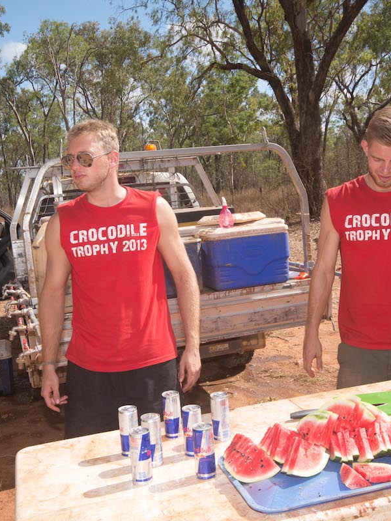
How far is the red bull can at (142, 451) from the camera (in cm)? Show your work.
Edges: (137, 426), (143, 484)
Real size ≈ 18.8 cm
Apparent size = √((143 - 137)² + (484 - 426)²) = 58 px
Focal length ≈ 560 px
Distance = focal length · real size / apparent size = 560 · 18.8 / 58 = 181.5 cm
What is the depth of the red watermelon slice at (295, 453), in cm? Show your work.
Edges: (305, 439), (291, 475)
Real size ≈ 13.0 cm
Apparent size = √((305 - 291)² + (475 - 439)²) = 39 px
Distance = focal length · real size / apparent size = 560 · 13.0 / 39 = 186.7 cm
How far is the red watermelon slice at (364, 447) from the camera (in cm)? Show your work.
Edges: (361, 427), (366, 462)
Real size ≈ 11.7 cm
Apparent size = √((366 - 361)² + (462 - 427)²) = 35 px
Distance = focal length · real size / apparent size = 560 · 11.7 / 35 = 187.2 cm
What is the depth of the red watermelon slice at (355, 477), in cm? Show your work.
Edges: (342, 463), (369, 486)
Real size ≈ 11.0 cm
Apparent size = √((369 - 342)² + (486 - 463)²) = 35 px
Distance = focal length · real size / apparent size = 560 · 11.0 / 35 = 176.0 cm
